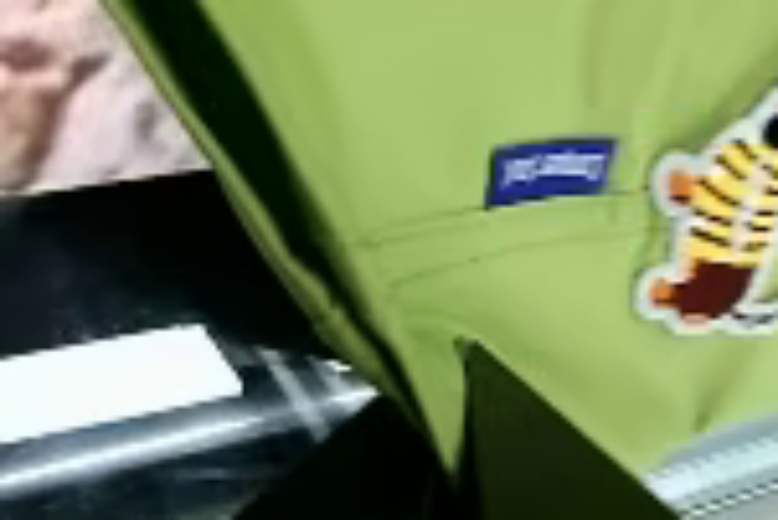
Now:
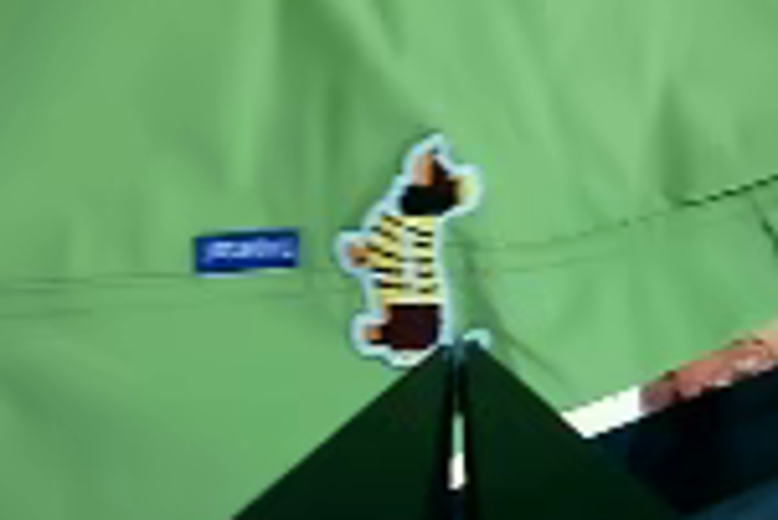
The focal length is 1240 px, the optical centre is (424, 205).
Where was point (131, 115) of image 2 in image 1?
out of view
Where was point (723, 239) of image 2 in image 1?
out of view
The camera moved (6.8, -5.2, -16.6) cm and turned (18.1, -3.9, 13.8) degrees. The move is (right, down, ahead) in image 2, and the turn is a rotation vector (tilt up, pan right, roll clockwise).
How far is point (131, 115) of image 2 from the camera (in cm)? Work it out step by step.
Match in image 1: out of view, so can't triangulate
Depth by eye ≈ 34.9 cm
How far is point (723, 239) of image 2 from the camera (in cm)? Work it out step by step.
Match in image 1: out of view, so can't triangulate
Depth by eye ≈ 44.6 cm
